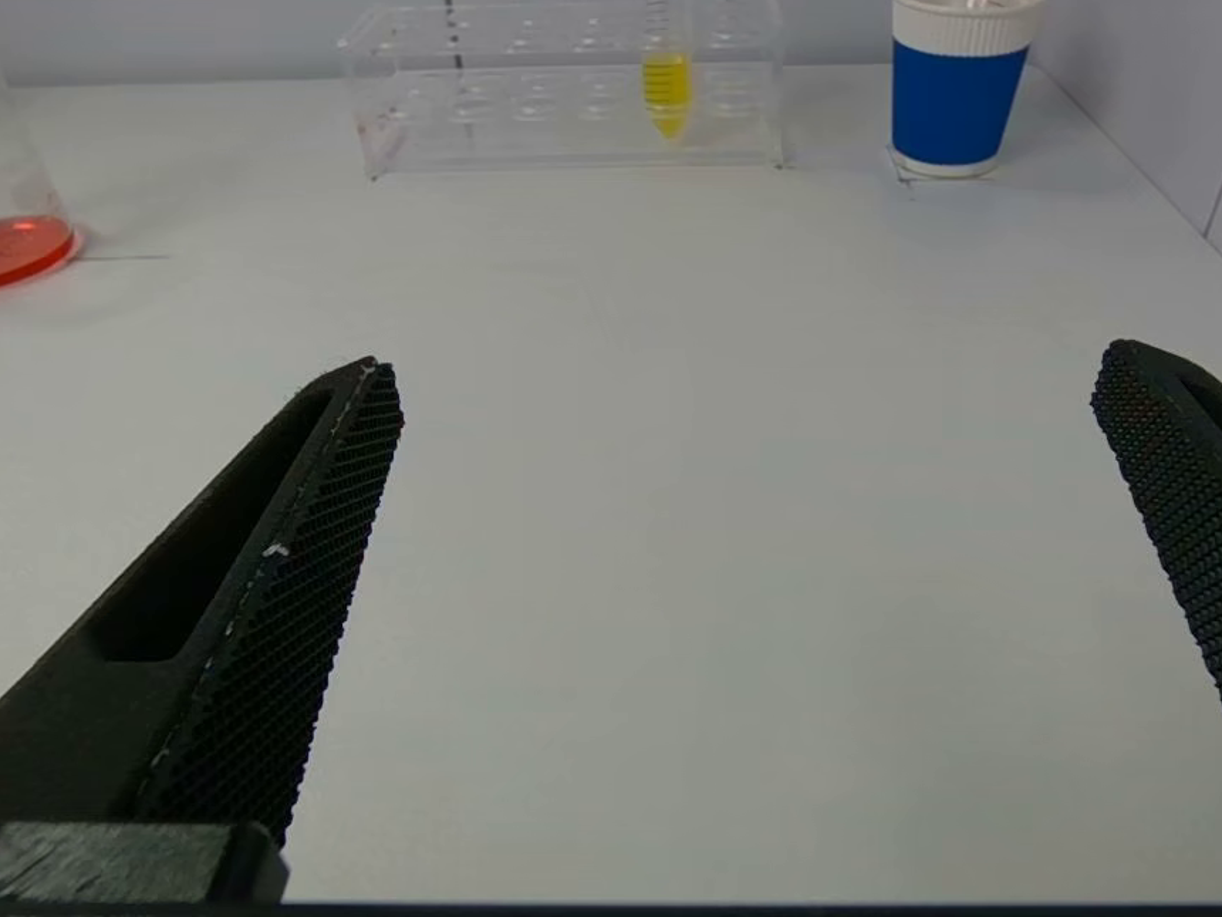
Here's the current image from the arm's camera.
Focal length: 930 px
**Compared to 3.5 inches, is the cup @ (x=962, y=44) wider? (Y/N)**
N

